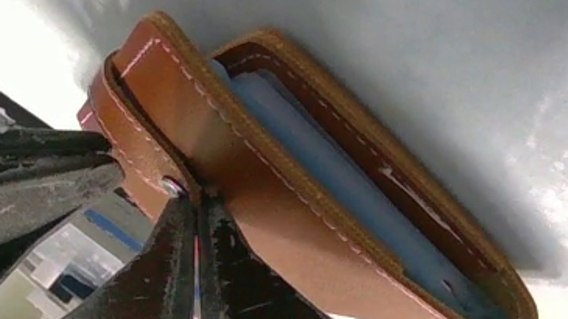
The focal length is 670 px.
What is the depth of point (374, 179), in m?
0.110
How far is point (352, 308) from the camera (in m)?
0.124
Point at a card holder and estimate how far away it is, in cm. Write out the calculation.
Location: (431, 282)
Edges: (102, 64), (529, 295)
Span in the image = sqrt((529 - 102)^2 + (295 - 64)^2) = 485 px
Real span ≈ 8.8 cm
Distance = focal length * real span / span in the image = 670 * 8.8 / 485 = 12.2 cm
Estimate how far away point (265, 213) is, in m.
0.121
